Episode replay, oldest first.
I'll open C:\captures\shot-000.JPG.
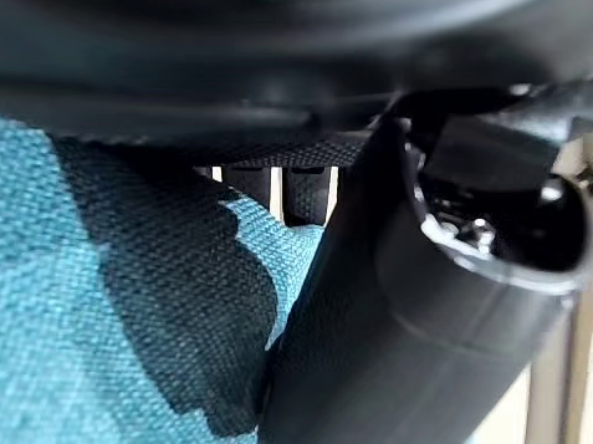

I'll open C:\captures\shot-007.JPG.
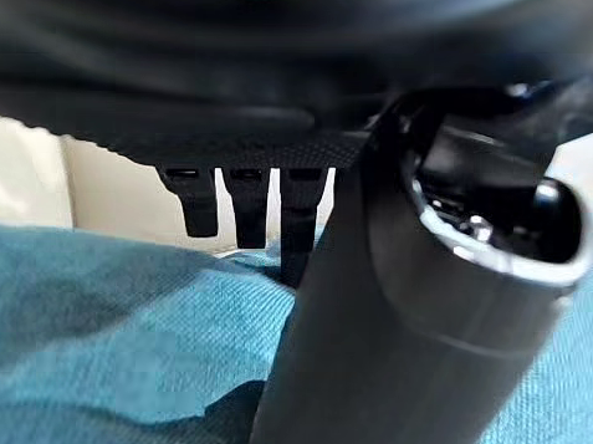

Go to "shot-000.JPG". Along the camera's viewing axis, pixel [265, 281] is eighty-seven millimetres out.
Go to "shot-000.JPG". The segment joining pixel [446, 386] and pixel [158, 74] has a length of seventy-two millimetres.
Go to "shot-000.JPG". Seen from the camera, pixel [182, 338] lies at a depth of seventy-four millimetres.
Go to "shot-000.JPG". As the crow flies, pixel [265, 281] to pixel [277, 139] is thirty-three millimetres.
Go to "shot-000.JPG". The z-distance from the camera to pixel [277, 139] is seventy-three millimetres.
